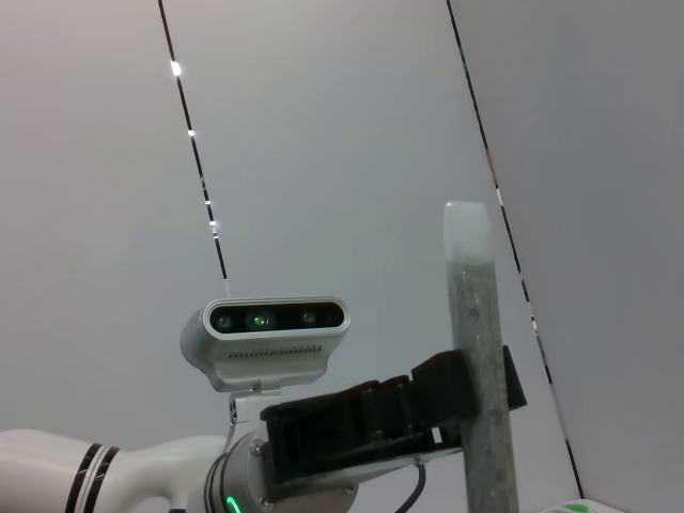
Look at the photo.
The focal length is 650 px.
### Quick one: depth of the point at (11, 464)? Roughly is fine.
About 18 in from the camera.

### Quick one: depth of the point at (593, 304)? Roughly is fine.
About 31 in from the camera.

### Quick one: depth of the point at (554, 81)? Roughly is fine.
About 30 in from the camera.

